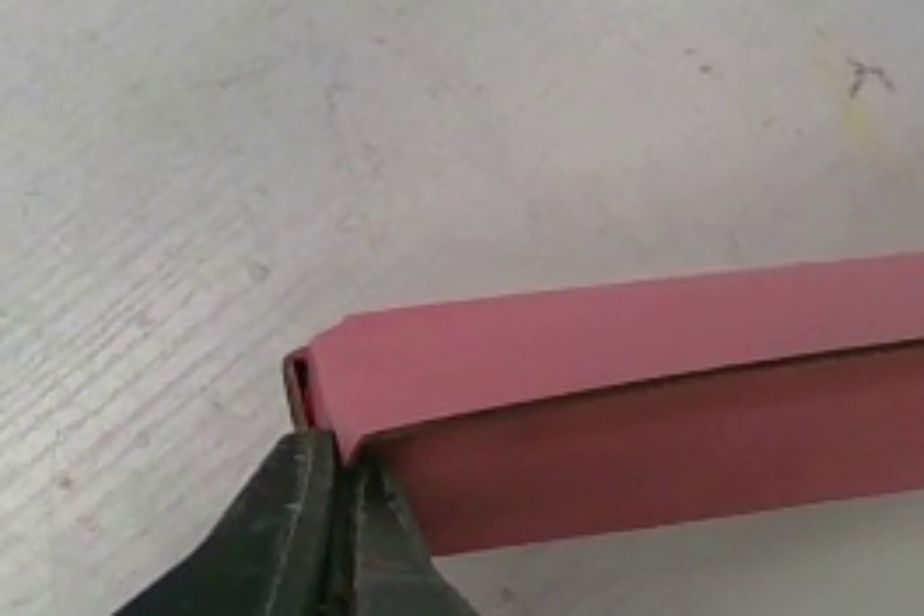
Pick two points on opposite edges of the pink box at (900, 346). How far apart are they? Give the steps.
Real size ≈ 2.7 cm
Edge pixels: (891, 257), (916, 491)
Size in pixels = √((916 - 891)² + (491 - 257)²) = 235 px
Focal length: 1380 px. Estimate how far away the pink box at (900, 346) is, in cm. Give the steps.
Depth = focal length × real size / size in pixels = 1380 × 2.7 / 235 = 15.9 cm
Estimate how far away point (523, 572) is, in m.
0.228
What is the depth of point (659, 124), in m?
0.240
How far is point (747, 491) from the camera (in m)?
0.155
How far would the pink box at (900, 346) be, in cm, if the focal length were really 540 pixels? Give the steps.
Depth = focal length × real size / size in pixels = 540 × 2.7 / 235 = 6.2 cm
